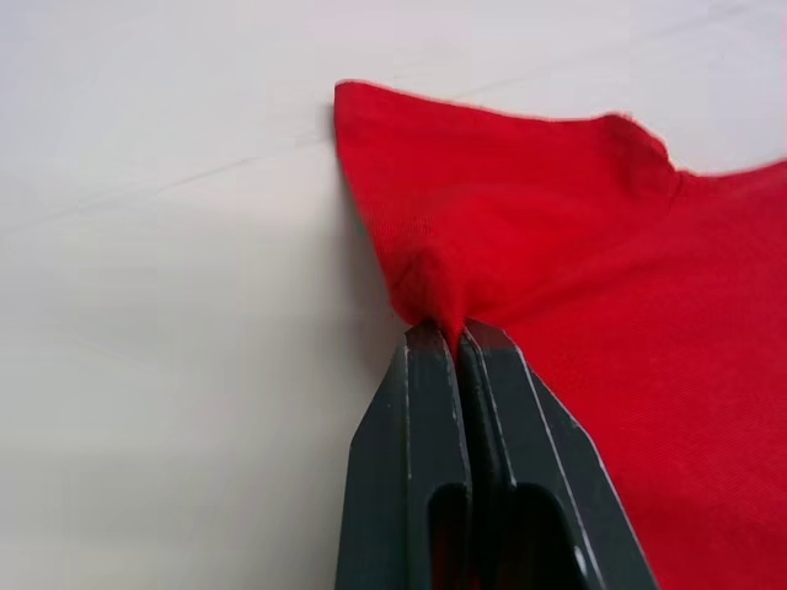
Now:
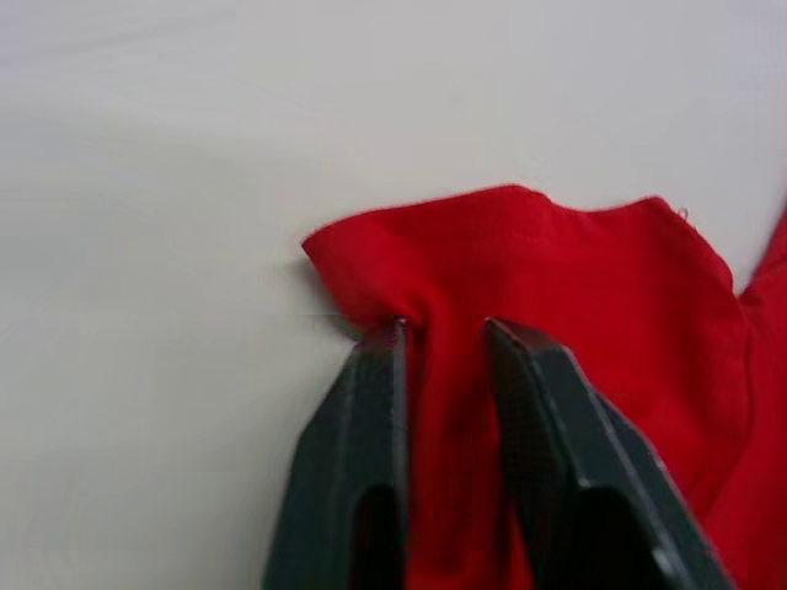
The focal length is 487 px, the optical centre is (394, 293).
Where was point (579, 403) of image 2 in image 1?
on the gripper
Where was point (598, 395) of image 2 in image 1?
on the gripper
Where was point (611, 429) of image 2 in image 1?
on the gripper
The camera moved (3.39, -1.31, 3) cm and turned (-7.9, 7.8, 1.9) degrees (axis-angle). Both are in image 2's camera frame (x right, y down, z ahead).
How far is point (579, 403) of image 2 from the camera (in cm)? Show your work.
Match in image 1: it moves with the camera, so can't triangulate
Depth: about 6.4 cm
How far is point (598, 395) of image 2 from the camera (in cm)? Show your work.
Match in image 1: it moves with the camera, so can't triangulate
Depth: about 6.6 cm
